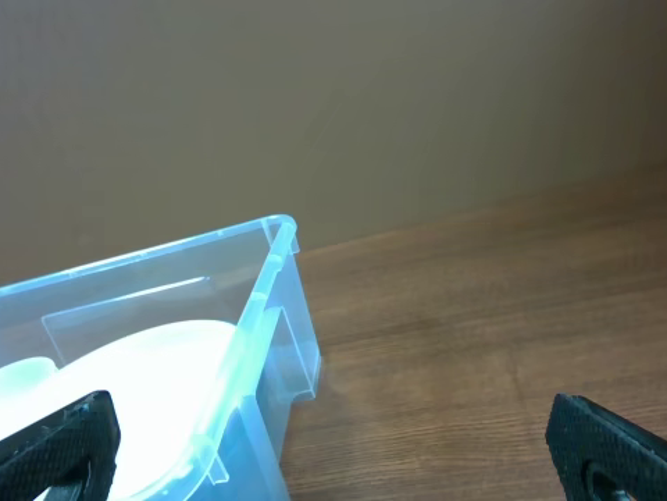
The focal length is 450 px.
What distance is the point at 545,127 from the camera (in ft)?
1.799

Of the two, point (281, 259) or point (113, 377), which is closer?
point (281, 259)

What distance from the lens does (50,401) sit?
361 millimetres

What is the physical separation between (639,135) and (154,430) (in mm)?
619

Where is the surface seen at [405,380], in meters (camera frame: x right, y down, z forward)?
(0.058, 0.104, 0.360)

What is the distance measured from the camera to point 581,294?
38.5 cm

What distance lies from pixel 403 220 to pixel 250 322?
0.401m

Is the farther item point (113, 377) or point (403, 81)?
point (403, 81)

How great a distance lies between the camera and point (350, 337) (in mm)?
434

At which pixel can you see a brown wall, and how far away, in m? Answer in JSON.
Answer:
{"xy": [320, 96], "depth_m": 0.549}

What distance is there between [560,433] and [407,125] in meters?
0.508

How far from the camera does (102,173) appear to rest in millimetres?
617

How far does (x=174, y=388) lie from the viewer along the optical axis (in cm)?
33.0

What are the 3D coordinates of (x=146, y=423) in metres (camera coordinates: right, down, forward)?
(-0.140, 0.130, 0.341)

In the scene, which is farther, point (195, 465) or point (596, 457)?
point (195, 465)

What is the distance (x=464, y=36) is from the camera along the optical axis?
50.6cm

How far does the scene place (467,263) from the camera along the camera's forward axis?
484mm

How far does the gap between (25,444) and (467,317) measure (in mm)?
377
